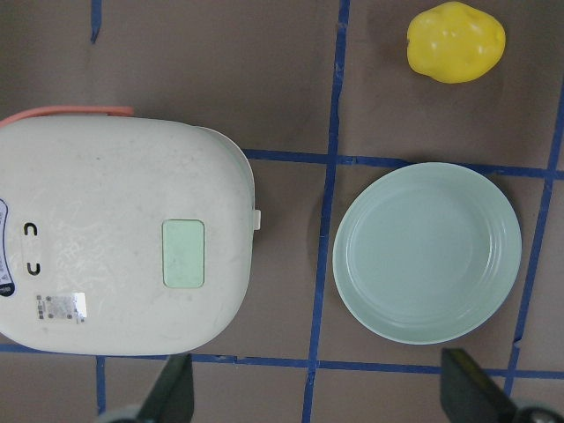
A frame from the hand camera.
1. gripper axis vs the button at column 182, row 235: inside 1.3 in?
no
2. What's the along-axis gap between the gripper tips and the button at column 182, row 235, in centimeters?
about 10 cm
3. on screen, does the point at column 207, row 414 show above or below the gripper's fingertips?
below
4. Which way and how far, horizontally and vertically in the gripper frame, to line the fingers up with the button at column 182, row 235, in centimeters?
left: 8 cm, up: 3 cm
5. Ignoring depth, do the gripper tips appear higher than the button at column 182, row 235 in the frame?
no
